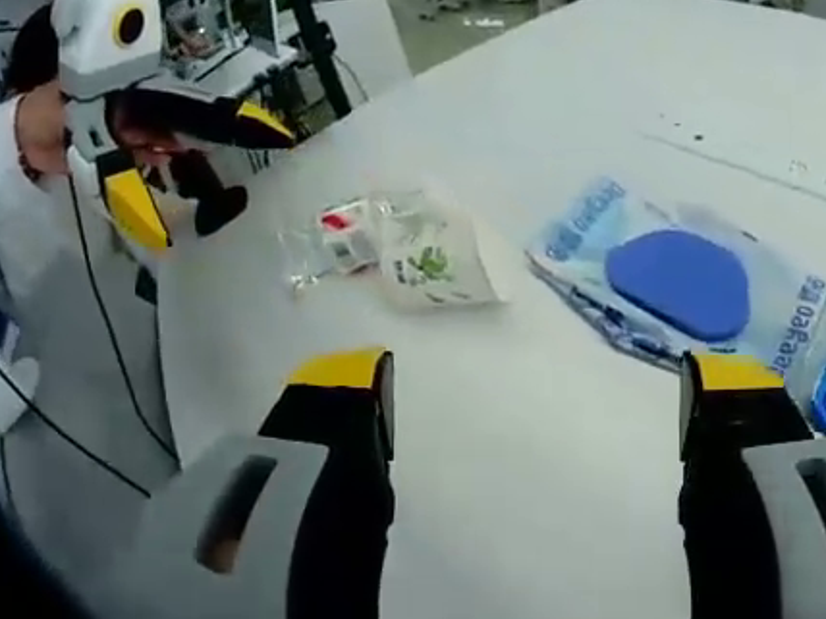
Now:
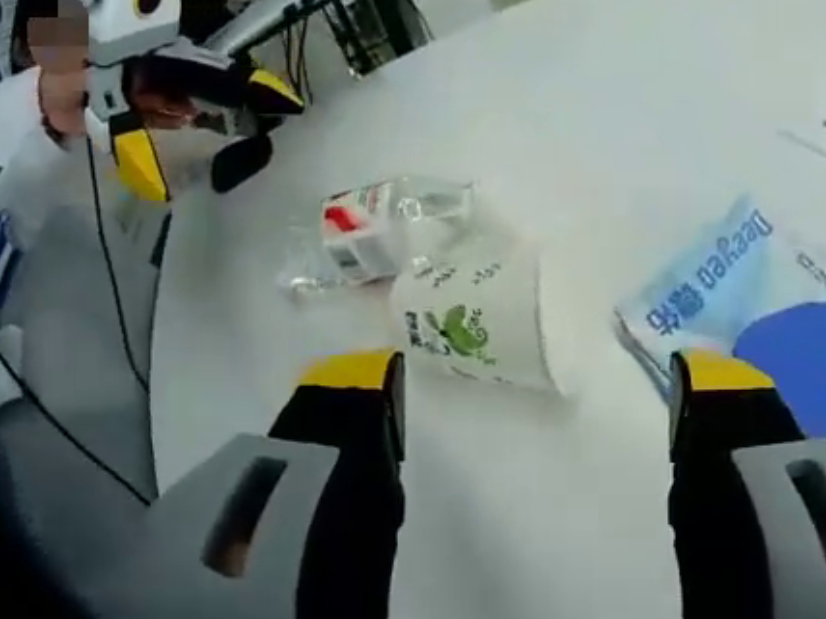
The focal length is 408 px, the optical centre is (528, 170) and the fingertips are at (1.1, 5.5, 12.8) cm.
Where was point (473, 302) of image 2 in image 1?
[436, 244]
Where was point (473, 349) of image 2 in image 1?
[439, 273]
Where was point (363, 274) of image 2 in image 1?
[353, 262]
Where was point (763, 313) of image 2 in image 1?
[623, 241]
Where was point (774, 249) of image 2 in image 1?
[628, 203]
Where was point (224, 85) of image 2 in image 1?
[211, 120]
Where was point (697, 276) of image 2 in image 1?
[574, 224]
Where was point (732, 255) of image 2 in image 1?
[598, 210]
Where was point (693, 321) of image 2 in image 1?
[577, 251]
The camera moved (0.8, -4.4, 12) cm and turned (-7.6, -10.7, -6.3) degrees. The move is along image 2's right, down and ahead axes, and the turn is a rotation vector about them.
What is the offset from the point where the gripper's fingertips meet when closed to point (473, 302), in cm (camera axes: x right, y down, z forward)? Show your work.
Same point in image 1: (436, 244)
Lens distortion: small
Without the rotation = (436, 244) rotated by (7.6, 10.7, 6.3) degrees = (510, 182)
Shift in y = 182 − 302 = -120 px
Pixels from centre = 182 − 170 = 12 px
Depth = (focal length × move down − pixels from centre × move ahead) / shift = (408 × (-4.4) − 12 × 12) / (-120) = (-1795.2 − 144) / (-120) = -1939.2 / (-120) = 16.2 cm
Right of the camera ≈ -2.3 cm
Down from the camera ≈ 5.5 cm
Offset = (right, down, depth) − fingertips = (-2.3, 5.5, 16.2) − (1.1, 5.5, 12.8) = (-3.4, 0.0, 3.4) cm
Is that point where the fingertips would close? no
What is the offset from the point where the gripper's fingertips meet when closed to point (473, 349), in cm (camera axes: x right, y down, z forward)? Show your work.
Same point in image 1: (439, 273)
Lens distortion: small
Without the rotation = (439, 273) rotated by (7.6, 10.7, 6.3) degrees = (510, 209)
Shift in y = 209 − 349 = -140 px
Pixels from centre = 209 − 170 = 39 px
Depth = (focal length × move down − pixels from centre × move ahead) / shift = (408 × (-4.4) − 39 × 12) / (-140) = (-1795.2 − 468) / (-140) = -2263.2 / (-140) = 16.2 cm
Right of the camera ≈ -2.4 cm
Down from the camera ≈ 7.7 cm
Offset = (right, down, depth) − fingertips = (-2.4, 7.7, 16.2) − (1.1, 5.5, 12.8) = (-3.5, 2.2, 3.4) cm
Is that point where the fingertips would close? no
